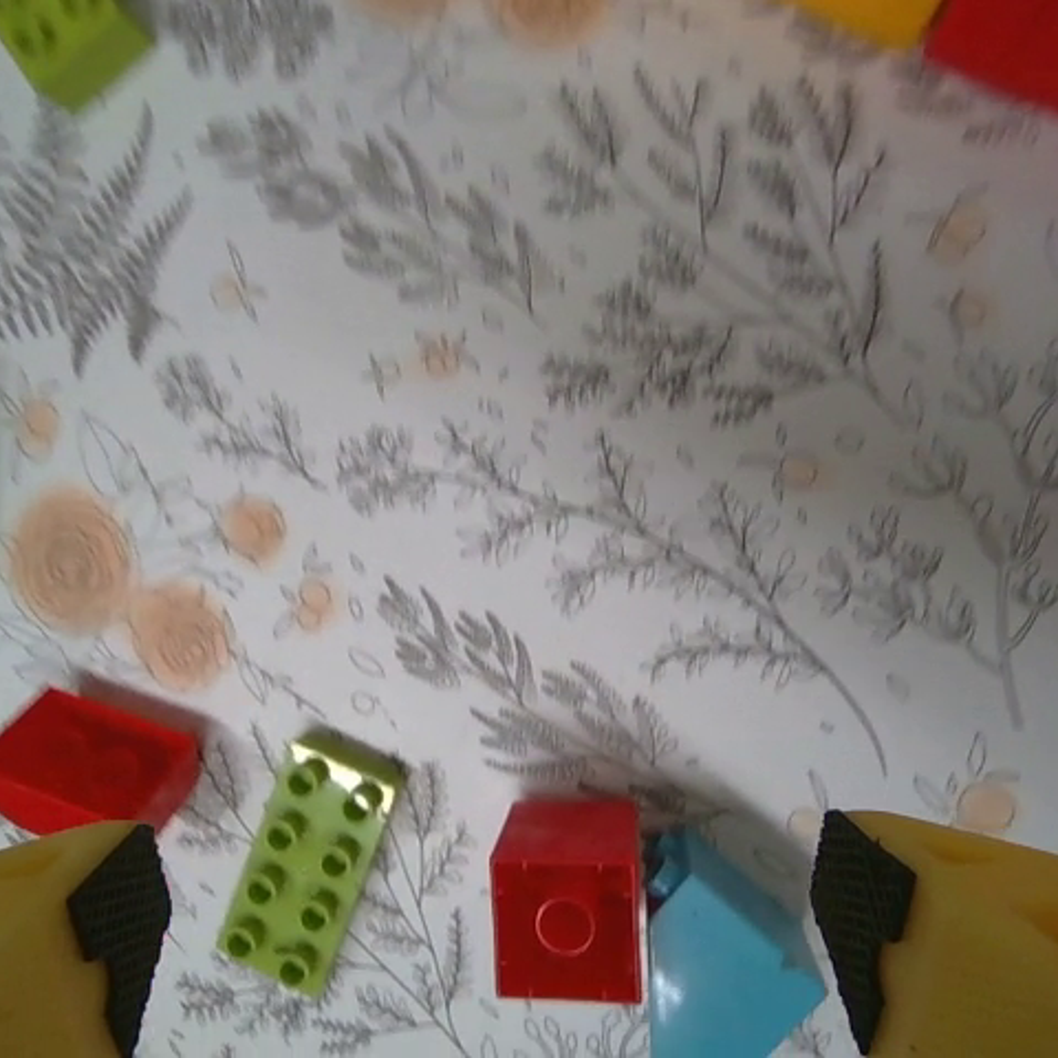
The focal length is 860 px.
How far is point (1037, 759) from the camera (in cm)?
20.6
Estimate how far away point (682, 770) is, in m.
0.22
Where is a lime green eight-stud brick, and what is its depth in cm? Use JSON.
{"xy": [336, 787], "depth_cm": 22.6}
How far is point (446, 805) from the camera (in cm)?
23.1
